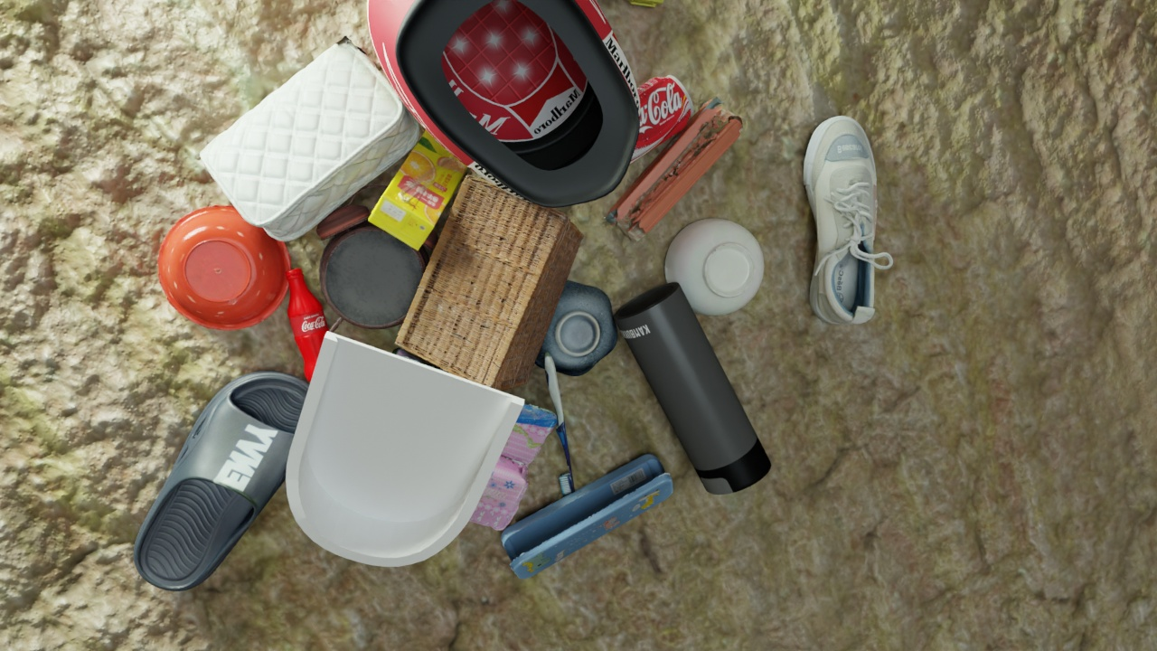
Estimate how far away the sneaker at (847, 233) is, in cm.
95.1
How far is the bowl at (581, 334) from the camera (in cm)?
91.9
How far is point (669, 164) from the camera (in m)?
0.893
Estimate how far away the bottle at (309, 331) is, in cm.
86.9
